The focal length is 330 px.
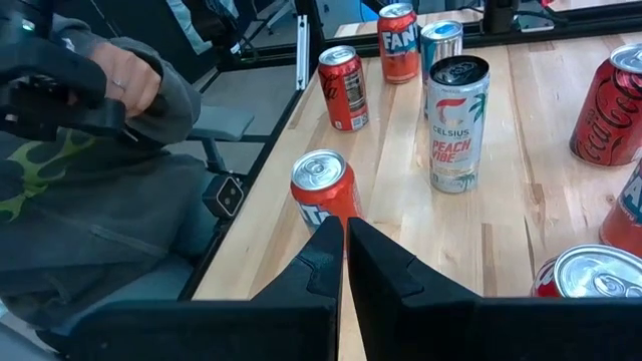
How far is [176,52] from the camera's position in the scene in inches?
104.33

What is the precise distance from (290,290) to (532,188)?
0.41m

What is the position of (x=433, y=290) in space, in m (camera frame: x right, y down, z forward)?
(0.021, 0.021, 0.061)

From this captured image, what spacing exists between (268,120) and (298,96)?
3.22 inches

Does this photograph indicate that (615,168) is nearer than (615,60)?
No

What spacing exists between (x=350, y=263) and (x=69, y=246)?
1.680ft

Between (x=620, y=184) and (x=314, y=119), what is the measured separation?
0.43 metres

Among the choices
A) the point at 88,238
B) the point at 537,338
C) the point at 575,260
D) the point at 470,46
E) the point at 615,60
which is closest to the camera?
the point at 537,338

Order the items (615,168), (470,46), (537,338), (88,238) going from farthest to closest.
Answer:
(470,46), (88,238), (615,168), (537,338)

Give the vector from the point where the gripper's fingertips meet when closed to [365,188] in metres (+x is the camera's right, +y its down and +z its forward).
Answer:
(0.052, -0.005, 0.338)

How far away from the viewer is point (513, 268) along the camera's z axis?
0.32m

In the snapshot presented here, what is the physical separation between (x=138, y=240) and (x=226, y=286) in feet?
0.64

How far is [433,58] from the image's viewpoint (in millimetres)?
436

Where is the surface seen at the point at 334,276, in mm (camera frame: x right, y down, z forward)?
(3, 20, 66)

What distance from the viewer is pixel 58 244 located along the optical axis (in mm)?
446

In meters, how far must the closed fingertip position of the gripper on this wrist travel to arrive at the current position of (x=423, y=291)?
0.05

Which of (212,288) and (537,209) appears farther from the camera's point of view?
(212,288)

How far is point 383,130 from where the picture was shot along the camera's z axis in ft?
1.71

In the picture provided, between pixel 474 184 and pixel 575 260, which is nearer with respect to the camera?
pixel 575 260

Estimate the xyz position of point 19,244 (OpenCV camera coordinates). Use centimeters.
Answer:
(-39.9, 8.8, 42.8)

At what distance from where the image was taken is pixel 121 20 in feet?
7.35

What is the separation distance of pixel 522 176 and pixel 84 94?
18.41 inches

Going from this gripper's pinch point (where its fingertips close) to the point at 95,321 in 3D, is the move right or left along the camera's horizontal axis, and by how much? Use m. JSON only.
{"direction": "left", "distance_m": 0.034}

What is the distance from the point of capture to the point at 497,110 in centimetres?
48.8

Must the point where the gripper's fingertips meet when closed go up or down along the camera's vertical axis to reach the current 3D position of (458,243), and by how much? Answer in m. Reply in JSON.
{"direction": "down", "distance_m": 0.053}

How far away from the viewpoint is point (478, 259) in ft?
1.11

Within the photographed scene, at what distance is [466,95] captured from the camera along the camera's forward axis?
0.30m
